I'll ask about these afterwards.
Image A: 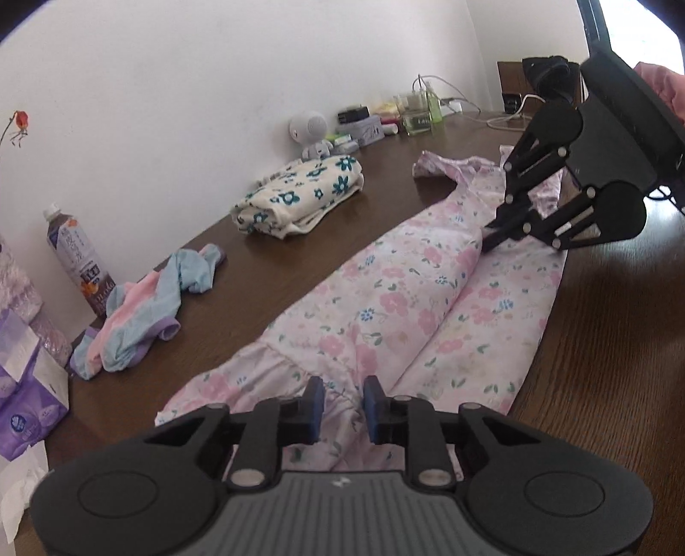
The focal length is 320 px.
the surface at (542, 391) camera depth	15.2 cm.
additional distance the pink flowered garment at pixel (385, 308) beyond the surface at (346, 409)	5.0 cm.
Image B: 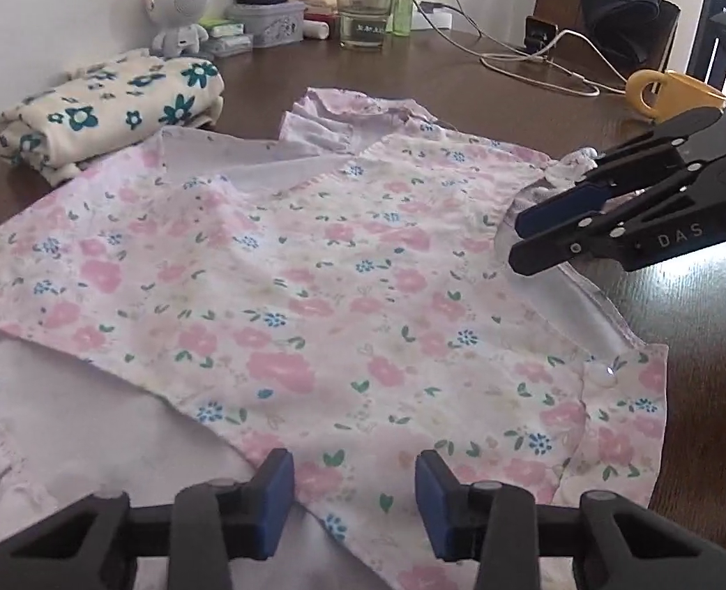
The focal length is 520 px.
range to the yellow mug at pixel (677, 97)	53.8 cm.
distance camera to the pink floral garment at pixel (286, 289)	24.1 cm.
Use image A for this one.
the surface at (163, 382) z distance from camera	25.6 cm.
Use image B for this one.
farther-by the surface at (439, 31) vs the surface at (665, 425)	67.9 cm.
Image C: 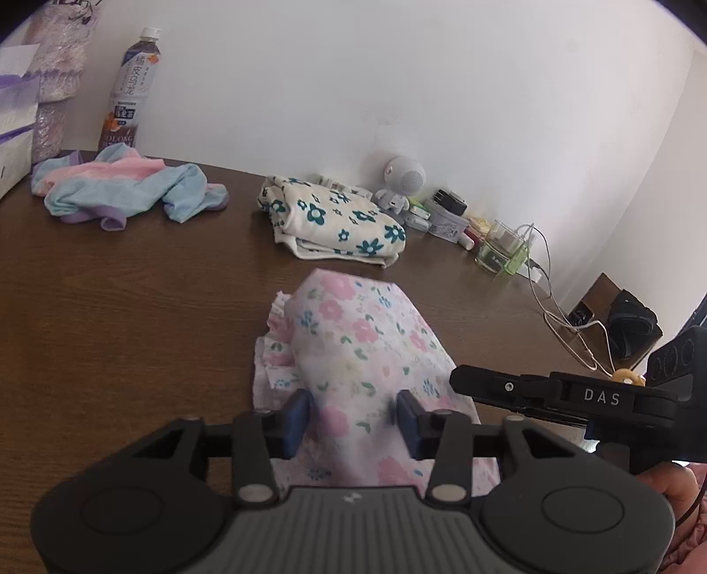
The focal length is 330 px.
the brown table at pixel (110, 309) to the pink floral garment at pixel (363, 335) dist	17.7 cm.
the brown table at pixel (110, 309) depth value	18.6 cm.
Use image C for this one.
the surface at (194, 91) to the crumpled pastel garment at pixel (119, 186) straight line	25.9 cm.
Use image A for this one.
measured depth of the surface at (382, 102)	79.4 cm.
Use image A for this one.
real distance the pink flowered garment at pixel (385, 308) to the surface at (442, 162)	29.3 cm.
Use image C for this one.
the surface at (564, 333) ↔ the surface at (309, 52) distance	77.0 cm.
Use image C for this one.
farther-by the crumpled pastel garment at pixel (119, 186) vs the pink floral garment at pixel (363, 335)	8.2 cm.
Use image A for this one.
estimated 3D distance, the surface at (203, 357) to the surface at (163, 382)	4.8 cm.
